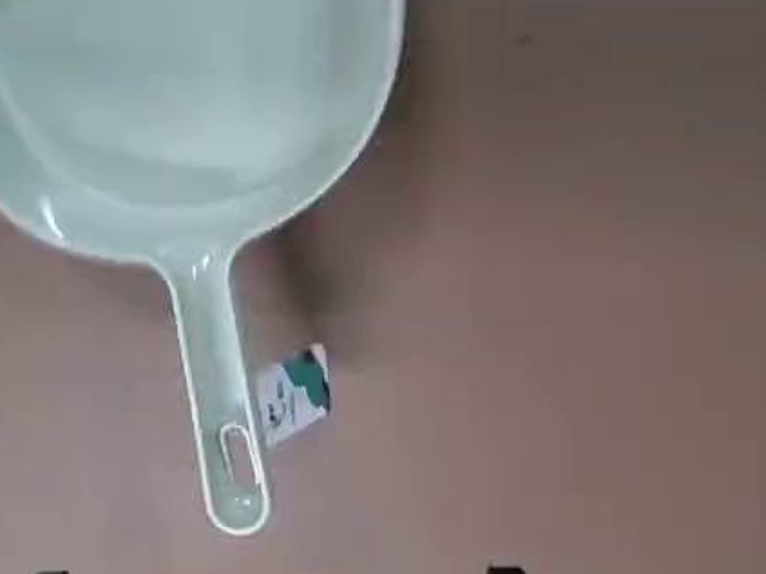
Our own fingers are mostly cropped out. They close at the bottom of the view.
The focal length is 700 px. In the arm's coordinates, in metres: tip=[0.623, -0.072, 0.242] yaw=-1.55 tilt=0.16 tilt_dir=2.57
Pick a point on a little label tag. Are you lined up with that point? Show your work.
Little label tag: at (292, 393)
Where the gripper would land: (348, 320)
Gap right in the image: about -0.029 m
Gap up in the image: about -0.035 m
Image right, in the arm's axes = (cos(yaw), sin(yaw)) = (cos(-1.55), sin(-1.55)) = (0.021, -1.000)
Image up, in the arm's axes = (-sin(yaw), cos(yaw)) = (1.000, 0.021)
Move = gap right * image right + gap up * image up = -0.029 * (0.021, -1.000) + (-0.035) * (1.000, 0.021) = (-0.036, 0.028) m
New position = tip + move = (0.623, -0.072) + (-0.036, 0.028) = (0.587, -0.044) m
Distance to move = sqrt((-0.036)^2 + 0.028^2) = 0.046 m
Lined up (within 0.02 m)? 0.046 >= 0.02, so no
